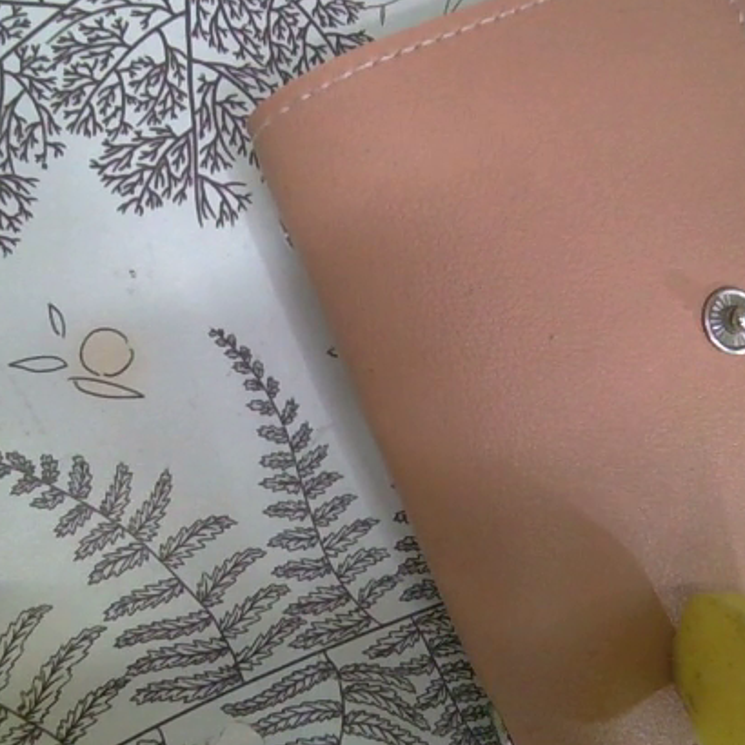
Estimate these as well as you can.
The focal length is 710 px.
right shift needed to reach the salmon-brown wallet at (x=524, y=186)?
Yes.
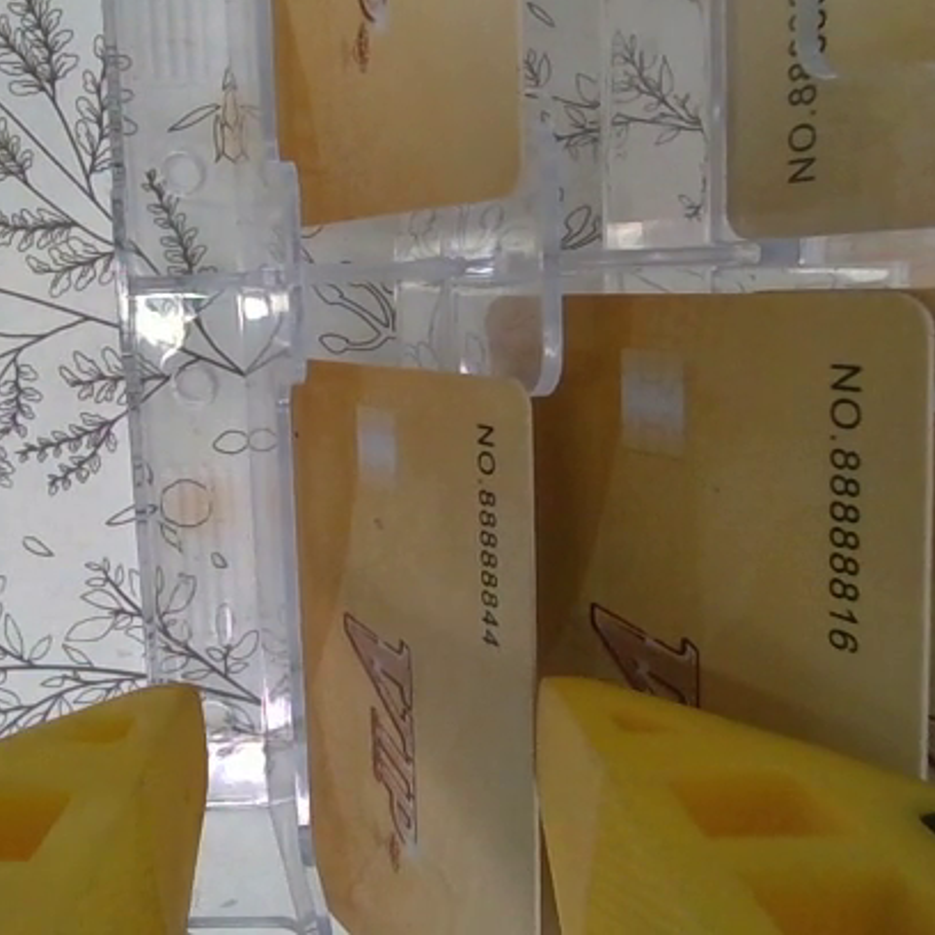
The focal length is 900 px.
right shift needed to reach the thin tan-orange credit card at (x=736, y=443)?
Yes.
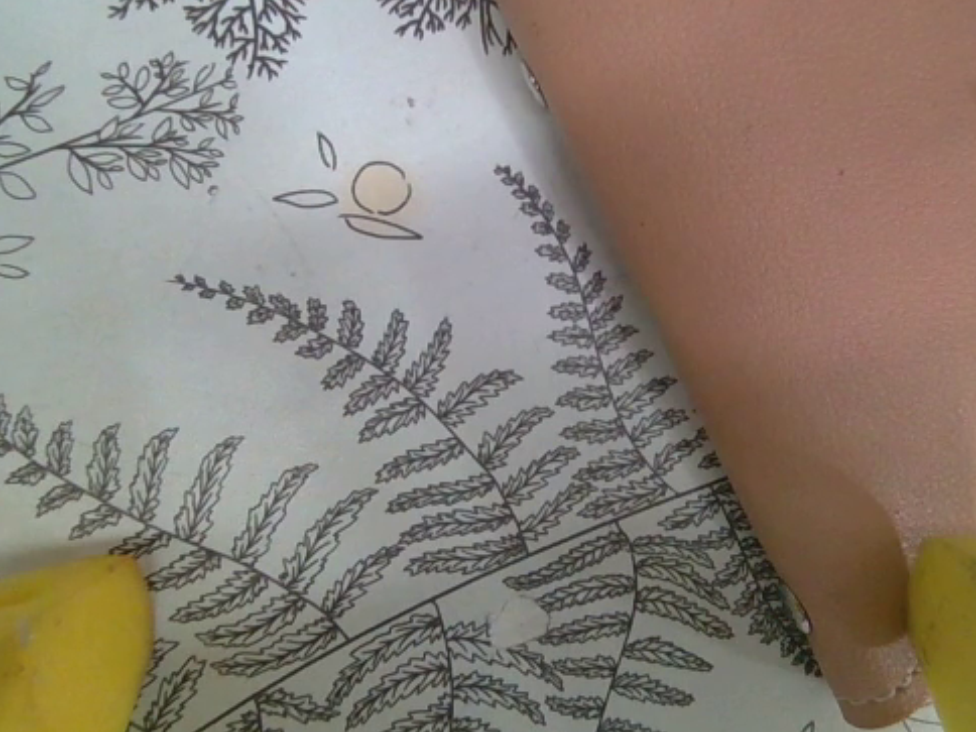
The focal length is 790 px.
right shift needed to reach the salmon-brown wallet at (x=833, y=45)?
Yes.
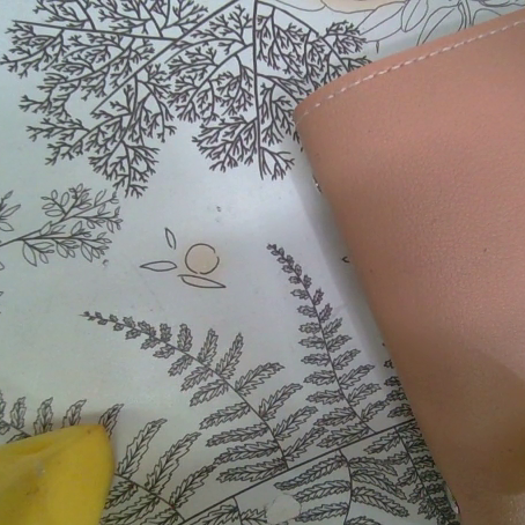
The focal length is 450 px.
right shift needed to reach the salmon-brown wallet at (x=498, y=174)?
Yes.
